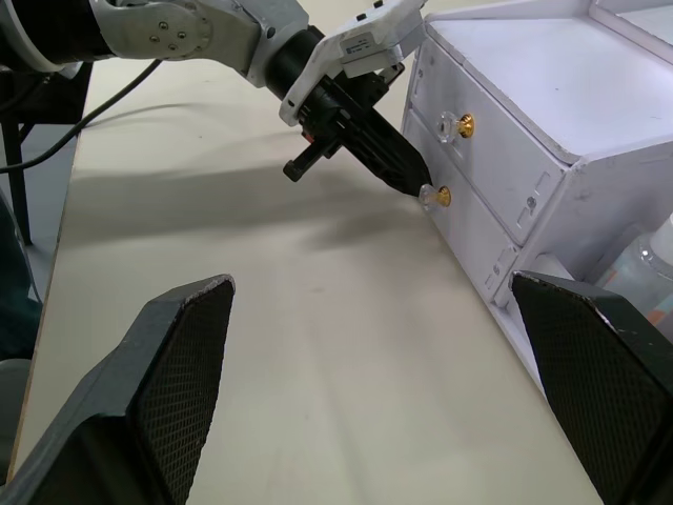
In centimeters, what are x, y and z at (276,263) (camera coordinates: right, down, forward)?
(-4.0, 0.9, 27.5)

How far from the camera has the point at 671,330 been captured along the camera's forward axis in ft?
0.584

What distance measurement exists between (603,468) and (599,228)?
0.174 metres

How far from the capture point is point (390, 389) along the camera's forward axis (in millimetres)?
223

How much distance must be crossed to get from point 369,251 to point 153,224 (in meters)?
0.155

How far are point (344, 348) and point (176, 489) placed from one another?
17.4cm

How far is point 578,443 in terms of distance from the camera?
76 millimetres

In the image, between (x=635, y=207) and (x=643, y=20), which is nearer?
(x=635, y=207)

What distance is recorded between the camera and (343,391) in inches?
8.68

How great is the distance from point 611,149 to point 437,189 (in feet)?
0.390

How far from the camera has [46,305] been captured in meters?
0.245

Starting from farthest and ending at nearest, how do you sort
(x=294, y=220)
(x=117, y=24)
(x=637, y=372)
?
1. (x=294, y=220)
2. (x=117, y=24)
3. (x=637, y=372)

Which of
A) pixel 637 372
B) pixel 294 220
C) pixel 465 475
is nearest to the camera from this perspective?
pixel 637 372

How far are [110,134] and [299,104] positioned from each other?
0.202 m

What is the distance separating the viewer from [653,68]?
235 mm

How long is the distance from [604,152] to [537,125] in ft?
0.099

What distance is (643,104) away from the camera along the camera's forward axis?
0.203m

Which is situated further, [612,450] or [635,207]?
[635,207]

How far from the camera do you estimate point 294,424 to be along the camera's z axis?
207 millimetres

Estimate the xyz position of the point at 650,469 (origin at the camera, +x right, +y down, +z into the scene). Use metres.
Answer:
(0.047, 0.033, 0.061)

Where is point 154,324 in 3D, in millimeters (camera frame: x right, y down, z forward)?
(-30, 12, 68)

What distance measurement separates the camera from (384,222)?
306mm

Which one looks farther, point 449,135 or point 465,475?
point 449,135
